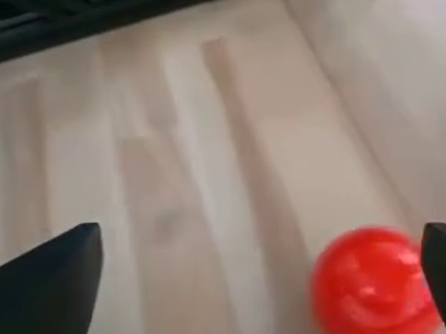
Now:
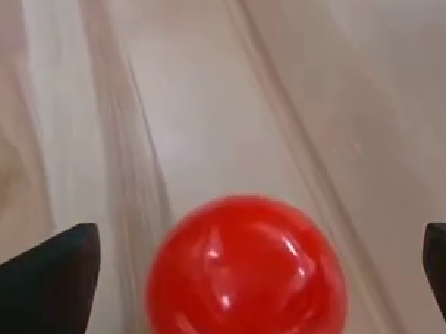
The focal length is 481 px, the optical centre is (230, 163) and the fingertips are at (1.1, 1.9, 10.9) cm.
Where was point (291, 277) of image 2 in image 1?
[409, 279]
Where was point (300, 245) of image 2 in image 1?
[413, 258]
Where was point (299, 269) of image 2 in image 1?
[413, 275]
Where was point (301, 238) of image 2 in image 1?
[413, 254]
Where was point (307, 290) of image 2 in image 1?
[419, 288]
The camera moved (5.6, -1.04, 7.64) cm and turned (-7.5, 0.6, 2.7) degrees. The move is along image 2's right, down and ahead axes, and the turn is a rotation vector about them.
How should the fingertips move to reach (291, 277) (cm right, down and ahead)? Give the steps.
Same point in image 1: (409, 279)
Lens distortion: small
Corrected for the turn = (409, 279) rotated by (7.5, -0.6, -2.7) degrees = (403, 206)
Shift in x = 403 - 291 = 112 px
Pixels from centre = 403 - 230 = 173 px
Depth = (focal length * move right - pixels from centre * move ahead) / shift = (481 * 5.6 - 173 * 7.64) / 112 = (2693.6 - 1321.72) / 112 = 1371.88 / 112 = 12.2 cm
Right of the camera = (x - centre x) * depth / focal length = (291 - 230) * 12.2 / 481 = 1.5 cm
Down from the camera = (y - centre y) * depth / focal length = (277 - 163) * 12.2 / 481 = 2.9 cm
Offset = (right, down, depth) - fingertips = (1.5, 2.9, 12.2) - (1.1, 1.9, 10.9) = (0.4, 1.0, 1.3) cm
Would closing now pinch that exact spot? maybe
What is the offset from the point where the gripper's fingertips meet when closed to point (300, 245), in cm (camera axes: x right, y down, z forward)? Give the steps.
Same point in image 1: (413, 258)
Lens distortion: small
Corrected for the turn = (413, 258) rotated by (7.5, -0.6, -2.7) degrees = (407, 185)
Shift in x = 407 - 300 = 107 px
Pixels from centre = 407 - 230 = 177 px
Depth = (focal length * move right - pixels from centre * move ahead) / shift = (481 * 5.6 - 177 * 7.64) / 107 = (2693.6 - 1352.28) / 107 = 1341.32 / 107 = 12.5 cm
Right of the camera = (x - centre x) * depth / focal length = (300 - 230) * 12.5 / 481 = 1.8 cm
Down from the camera = (y - centre y) * depth / focal length = (245 - 163) * 12.5 / 481 = 2.1 cm
Offset = (right, down, depth) - fingertips = (1.8, 2.1, 12.5) - (1.1, 1.9, 10.9) = (0.7, 0.2, 1.6) cm
Would closing now pinch that exact spot? maybe
